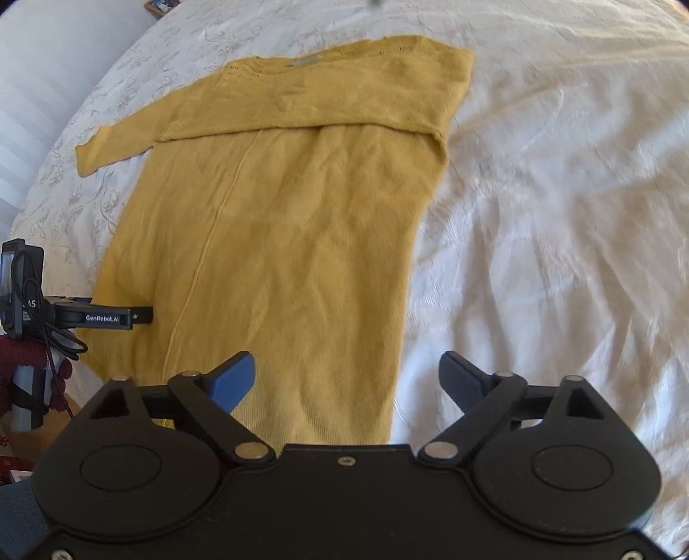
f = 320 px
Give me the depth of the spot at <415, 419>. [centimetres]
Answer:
Roughly 18.3 centimetres.
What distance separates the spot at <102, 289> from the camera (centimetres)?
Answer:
Roughly 30.0 centimetres.
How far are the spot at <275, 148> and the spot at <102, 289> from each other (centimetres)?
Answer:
Roughly 26.1 centimetres.
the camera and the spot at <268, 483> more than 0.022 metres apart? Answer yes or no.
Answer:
Yes.
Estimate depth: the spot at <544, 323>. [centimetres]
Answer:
Roughly 17.2 centimetres.
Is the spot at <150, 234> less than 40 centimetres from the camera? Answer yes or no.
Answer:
Yes.
